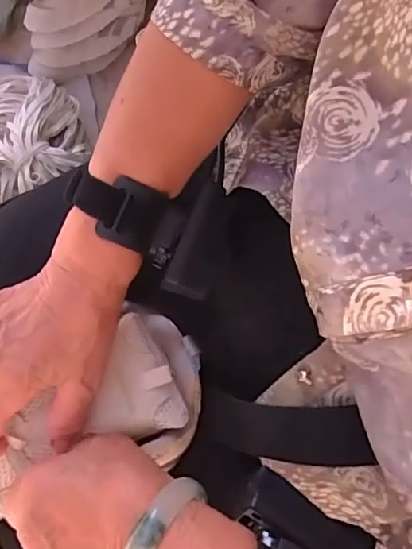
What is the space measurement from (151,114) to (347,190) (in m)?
0.117

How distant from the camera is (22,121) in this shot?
681 millimetres

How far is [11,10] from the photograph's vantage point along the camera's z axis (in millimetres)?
789

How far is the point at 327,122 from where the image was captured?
0.700 feet

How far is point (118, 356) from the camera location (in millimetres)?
341

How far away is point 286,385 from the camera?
1.027 ft

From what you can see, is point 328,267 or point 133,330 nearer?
point 328,267

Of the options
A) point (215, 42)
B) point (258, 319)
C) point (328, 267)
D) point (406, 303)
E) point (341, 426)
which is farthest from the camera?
point (258, 319)

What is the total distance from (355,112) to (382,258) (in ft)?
0.203

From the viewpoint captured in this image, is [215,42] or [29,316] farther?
[29,316]

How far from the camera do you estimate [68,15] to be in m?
0.736

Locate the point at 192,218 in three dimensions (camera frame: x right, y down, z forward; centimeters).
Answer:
(-0.8, -3.5, 31.0)

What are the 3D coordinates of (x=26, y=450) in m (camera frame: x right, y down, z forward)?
(-0.117, 0.112, 0.339)

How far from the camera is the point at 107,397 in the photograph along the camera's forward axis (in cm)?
33.4

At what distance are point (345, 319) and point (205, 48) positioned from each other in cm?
15.2

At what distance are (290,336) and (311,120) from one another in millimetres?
143

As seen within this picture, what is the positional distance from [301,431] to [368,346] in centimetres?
10.3

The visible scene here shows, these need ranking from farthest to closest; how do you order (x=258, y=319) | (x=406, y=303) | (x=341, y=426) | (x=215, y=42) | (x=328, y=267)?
1. (x=258, y=319)
2. (x=341, y=426)
3. (x=215, y=42)
4. (x=328, y=267)
5. (x=406, y=303)

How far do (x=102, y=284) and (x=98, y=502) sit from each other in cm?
10.8

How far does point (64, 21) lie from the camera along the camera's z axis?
0.741 metres

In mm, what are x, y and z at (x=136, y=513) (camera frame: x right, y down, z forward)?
(-34, 111, 257)

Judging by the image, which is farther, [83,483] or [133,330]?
[133,330]

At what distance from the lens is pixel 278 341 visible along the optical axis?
32.0 centimetres
